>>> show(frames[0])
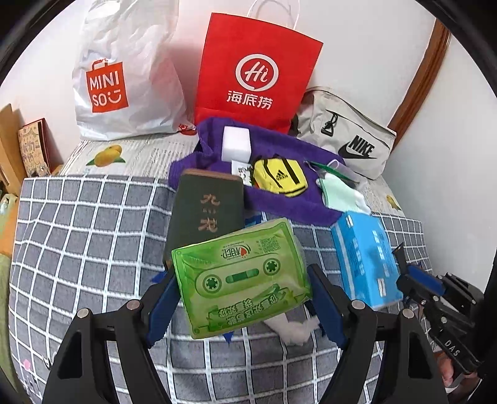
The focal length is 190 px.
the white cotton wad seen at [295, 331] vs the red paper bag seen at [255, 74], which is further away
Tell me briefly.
The red paper bag, by depth.
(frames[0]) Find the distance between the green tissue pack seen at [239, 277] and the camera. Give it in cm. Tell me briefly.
Estimated at 9.6 cm.
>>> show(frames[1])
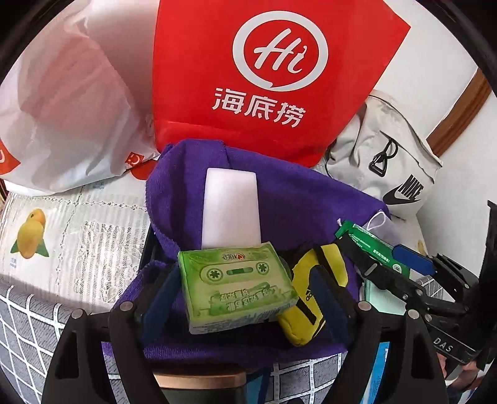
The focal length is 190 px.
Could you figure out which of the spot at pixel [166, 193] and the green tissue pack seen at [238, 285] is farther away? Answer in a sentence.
The more distant is the spot at pixel [166, 193].
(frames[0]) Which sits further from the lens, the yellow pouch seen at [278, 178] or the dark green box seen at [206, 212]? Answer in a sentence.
The farther one is the yellow pouch.
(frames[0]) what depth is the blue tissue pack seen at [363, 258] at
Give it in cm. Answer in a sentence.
The camera is 22.3 cm from the blue tissue pack seen at [363, 258].
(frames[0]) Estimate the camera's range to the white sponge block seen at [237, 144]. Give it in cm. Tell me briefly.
Depth: 32.6 cm.
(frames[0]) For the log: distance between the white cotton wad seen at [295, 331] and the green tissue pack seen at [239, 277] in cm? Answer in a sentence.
I get 13.9 cm.
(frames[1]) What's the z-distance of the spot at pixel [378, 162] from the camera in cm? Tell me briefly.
Maybe 23.1 cm.
